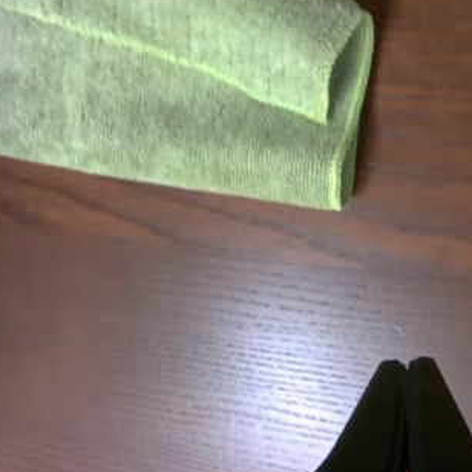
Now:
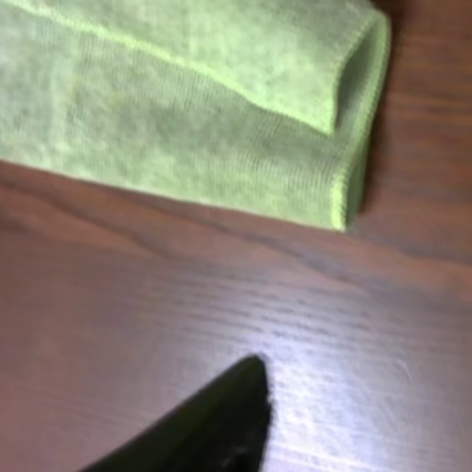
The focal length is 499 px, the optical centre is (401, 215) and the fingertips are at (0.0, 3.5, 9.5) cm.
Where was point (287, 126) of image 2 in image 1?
[284, 117]
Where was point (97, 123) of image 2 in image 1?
[109, 121]
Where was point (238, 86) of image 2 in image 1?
[239, 83]
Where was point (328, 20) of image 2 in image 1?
[321, 21]
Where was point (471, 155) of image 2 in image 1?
[451, 138]
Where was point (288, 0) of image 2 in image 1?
[284, 4]
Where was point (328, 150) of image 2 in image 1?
[323, 138]
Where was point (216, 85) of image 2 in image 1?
[219, 82]
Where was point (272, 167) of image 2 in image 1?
[273, 156]
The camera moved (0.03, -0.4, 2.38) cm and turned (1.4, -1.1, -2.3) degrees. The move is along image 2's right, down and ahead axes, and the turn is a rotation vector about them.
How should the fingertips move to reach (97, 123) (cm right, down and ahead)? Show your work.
Same point in image 1: (109, 121)
Lens distortion: small
With the camera's turn undone = (109, 121) rotated by (-1.4, 1.1, 2.3) degrees = (127, 123)
Shift in x = 127 - 97 = 30 px
Pixels from centre = 127 - 401 = -274 px
Depth = (focal length * move right - pixels from centre * move ahead) / shift = (499 * 0.03 - (-274) * 2.38) / 30 = (14.97 - (-652.12)) / 30 = 667.09 / 30 = 22.2 cm
Right of the camera: about -13.7 cm
Down from the camera: about -4.1 cm
Offset = (right, down, depth) - fingertips = (-13.7, -4.1, 22.2) - (0.0, 3.5, 9.5) = (-13.7, -7.6, 12.7) cm
Between the fingers? no
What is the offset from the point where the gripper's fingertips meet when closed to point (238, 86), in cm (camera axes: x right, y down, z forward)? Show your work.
Same point in image 1: (239, 83)
Lens distortion: small
With the camera's turn undone = (239, 83) rotated by (-1.4, 1.1, 2.3) degrees = (256, 91)
Shift in x = 256 - 238 = 18 px
Pixels from centre = 256 - 401 = -145 px
Depth = (focal length * move right - pixels from centre * move ahead) / shift = (499 * 0.03 - (-145) * 2.38) / 18 = (14.97 - (-345.1)) / 18 = 360.07 / 18 = 20.0 cm
Right of the camera = (x - centre x) * depth / focal length = (238 - 401) * 20.0 / 499 = -6.5 cm
Down from the camera = (y - centre y) * depth / focal length = (86 - 215) * 20.0 / 499 = -5.2 cm
Offset = (right, down, depth) - fingertips = (-6.5, -5.2, 20.0) - (0.0, 3.5, 9.5) = (-6.5, -8.7, 10.5) cm
Between the fingers? no
